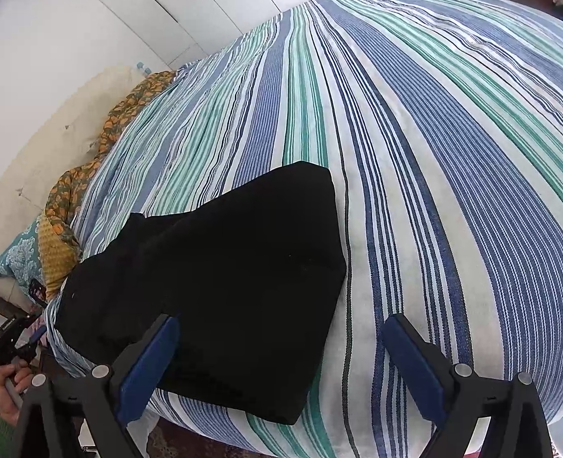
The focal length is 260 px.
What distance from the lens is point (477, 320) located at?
85 millimetres

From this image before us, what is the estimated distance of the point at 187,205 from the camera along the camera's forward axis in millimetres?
312

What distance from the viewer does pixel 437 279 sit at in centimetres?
10.9

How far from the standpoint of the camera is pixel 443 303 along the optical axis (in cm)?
10.1

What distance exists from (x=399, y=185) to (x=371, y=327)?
95 millimetres

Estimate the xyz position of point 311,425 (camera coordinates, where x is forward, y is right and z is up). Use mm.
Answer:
(102, 16, -100)

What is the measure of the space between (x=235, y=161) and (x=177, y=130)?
0.367 m

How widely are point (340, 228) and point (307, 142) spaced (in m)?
0.120

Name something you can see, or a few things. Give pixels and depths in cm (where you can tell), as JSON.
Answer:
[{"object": "pillows", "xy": [56, 257]}, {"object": "bed", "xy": [462, 167], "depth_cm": 13.5}, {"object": "pants", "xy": [226, 274]}]

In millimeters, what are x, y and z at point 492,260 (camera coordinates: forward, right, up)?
(95, 107, -14)

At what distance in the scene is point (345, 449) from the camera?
9.4 cm

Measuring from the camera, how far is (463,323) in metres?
0.089

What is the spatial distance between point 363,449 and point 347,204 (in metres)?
0.152

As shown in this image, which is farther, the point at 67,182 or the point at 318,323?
the point at 67,182

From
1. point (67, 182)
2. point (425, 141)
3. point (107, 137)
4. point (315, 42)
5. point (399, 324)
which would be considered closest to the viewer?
point (399, 324)

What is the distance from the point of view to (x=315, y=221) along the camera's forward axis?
16.2cm

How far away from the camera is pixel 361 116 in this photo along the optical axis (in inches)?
8.78

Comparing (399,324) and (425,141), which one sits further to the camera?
(425,141)
